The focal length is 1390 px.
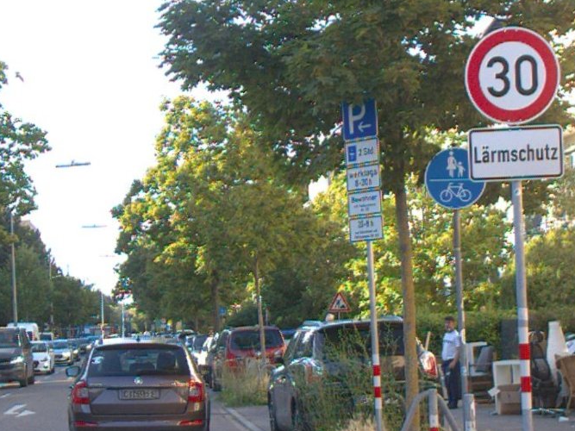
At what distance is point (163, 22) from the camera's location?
46.5 feet

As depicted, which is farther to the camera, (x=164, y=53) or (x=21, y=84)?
(x=21, y=84)

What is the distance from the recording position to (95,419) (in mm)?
15632

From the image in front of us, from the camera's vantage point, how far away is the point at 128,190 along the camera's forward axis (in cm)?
5340

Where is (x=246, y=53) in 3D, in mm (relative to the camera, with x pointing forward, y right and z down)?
(14549, -432, -1592)

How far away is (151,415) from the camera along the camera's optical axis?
15.7 metres

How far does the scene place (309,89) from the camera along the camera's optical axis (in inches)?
521

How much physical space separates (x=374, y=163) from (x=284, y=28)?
174cm

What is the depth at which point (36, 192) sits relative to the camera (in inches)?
1589

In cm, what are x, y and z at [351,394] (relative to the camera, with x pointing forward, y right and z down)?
(1609, 73, 196)

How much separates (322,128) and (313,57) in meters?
2.41

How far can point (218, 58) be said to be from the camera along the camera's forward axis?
14.7 meters

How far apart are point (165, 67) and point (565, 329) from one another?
11.1 m

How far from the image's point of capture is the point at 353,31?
1396cm

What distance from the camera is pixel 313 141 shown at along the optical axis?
652 inches

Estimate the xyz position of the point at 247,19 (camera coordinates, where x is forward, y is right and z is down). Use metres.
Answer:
(14.46, -0.42, -1.91)

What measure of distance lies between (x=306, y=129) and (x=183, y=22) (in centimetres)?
222

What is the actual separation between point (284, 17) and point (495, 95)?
205 inches

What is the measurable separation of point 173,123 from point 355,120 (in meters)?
37.8
